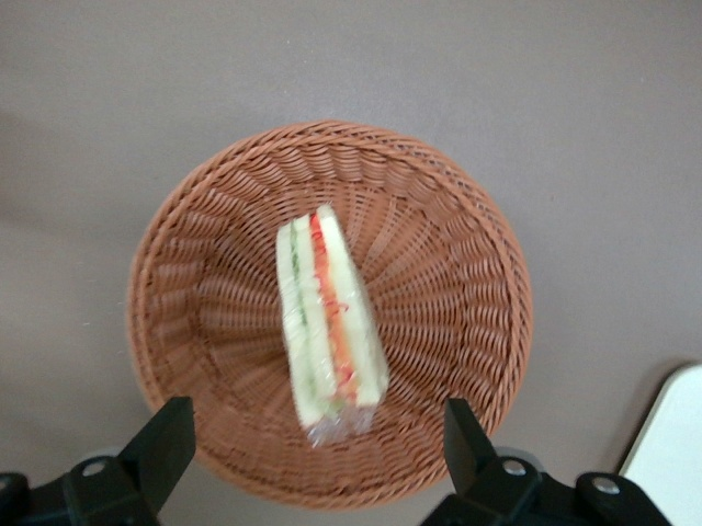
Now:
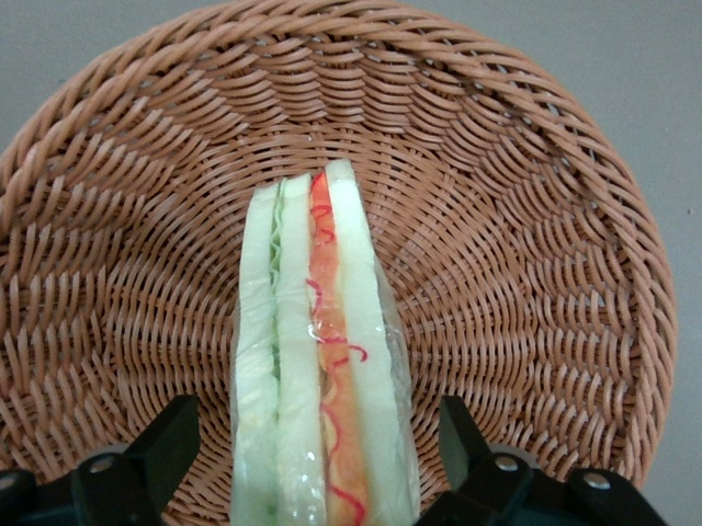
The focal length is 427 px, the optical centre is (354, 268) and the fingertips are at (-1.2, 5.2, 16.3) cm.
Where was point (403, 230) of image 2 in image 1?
[368, 238]
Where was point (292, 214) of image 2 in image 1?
[301, 239]
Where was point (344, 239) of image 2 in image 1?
[331, 250]
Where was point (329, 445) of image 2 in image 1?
[333, 350]
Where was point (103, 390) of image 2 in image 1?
[204, 358]
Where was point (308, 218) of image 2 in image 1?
[311, 241]
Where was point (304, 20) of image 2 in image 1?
[294, 139]
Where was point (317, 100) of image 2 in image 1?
[306, 171]
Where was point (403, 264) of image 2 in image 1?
[371, 259]
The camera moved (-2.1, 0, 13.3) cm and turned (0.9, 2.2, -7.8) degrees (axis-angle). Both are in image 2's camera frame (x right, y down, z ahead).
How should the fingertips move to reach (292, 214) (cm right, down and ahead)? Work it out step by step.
In image 1: (301, 239)
Lens distortion: small
Corrected for the turn = (301, 239) rotated by (-0.9, -2.2, 7.8) degrees = (288, 238)
Shift in y = 238 - 214 = 24 px
Pixels from centre = 238 - 268 = -30 px
Depth = (focal length × move down - pixels from centre × move ahead) / shift = (427 × 0 - (-30) × 13.3) / 24 = (0 - (-399)) / 24 = 399 / 24 = 16.6 cm
Right of the camera = (x - centre x) × depth / focal length = (292 - 354) × 16.6 / 427 = -2.4 cm
Down from the camera = (y - centre y) × depth / focal length = (214 - 268) × 16.6 / 427 = -2.1 cm
From the fingertips = (right, down, depth) - fingertips = (-2.4, -2.1, 16.6) - (-1.2, 5.2, 16.3) = (-1.2, -7.3, 0.3) cm
Between the fingers? no
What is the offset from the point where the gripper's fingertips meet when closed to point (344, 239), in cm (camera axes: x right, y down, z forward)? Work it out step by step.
In image 1: (331, 250)
Lens distortion: small
Corrected for the turn = (331, 250) rotated by (-0.9, -2.2, 7.8) degrees = (317, 253)
Shift in x = 317 - 344 = -27 px
Pixels from centre = 317 - 354 = -37 px
Depth = (focal length × move right - pixels from centre × move ahead) / shift = (427 × (-2.1) - (-37) × 13.3) / (-27) = (-896.7 - (-492.1)) / (-27) = -404.6 / (-27) = 15.0 cm
Right of the camera = (x - centre x) × depth / focal length = (344 - 354) × 15.0 / 427 = -0.4 cm
Down from the camera = (y - centre y) × depth / focal length = (239 - 268) × 15.0 / 427 = -1.0 cm
From the fingertips = (right, down, depth) - fingertips = (-0.4, -1.0, 15.0) - (-1.2, 5.2, 16.3) = (0.8, -6.2, -1.3) cm
Between the fingers? no
